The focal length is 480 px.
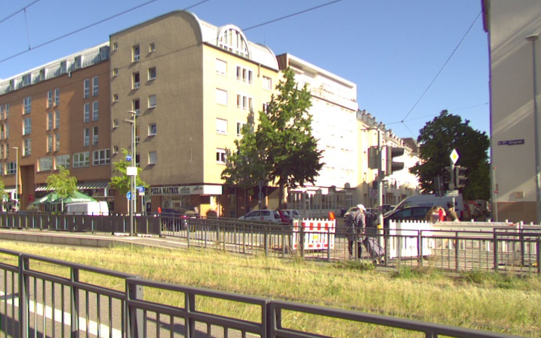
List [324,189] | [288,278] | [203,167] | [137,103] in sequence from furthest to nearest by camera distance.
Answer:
[324,189] → [137,103] → [203,167] → [288,278]

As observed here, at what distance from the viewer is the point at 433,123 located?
191 ft

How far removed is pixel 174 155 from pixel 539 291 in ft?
124

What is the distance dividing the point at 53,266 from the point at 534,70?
20754mm

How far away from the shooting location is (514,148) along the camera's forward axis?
74.8ft

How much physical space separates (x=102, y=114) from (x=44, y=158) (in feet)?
41.1

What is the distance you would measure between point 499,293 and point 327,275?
3.20 metres

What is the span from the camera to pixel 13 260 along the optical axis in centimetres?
1239

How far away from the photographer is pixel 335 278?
1019 centimetres

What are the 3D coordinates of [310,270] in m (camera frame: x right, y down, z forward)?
(0.91, 2.32, 11.50)

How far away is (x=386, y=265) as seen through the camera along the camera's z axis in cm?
1146

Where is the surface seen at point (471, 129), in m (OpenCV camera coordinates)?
(20.80, -3.98, 55.41)

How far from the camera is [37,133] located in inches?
2304

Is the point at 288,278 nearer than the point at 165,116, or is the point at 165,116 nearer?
the point at 288,278

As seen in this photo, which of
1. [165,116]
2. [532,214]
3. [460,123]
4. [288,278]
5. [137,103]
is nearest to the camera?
[288,278]

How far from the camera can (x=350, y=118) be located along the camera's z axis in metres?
73.5

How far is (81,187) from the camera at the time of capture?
5304 cm

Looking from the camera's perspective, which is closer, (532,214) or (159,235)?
(159,235)

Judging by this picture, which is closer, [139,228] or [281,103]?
[139,228]

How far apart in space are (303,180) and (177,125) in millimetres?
12972

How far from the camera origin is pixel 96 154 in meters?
55.4

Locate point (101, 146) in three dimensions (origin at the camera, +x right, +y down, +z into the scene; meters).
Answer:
(-18.67, -2.51, 51.23)

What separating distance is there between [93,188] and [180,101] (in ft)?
52.1
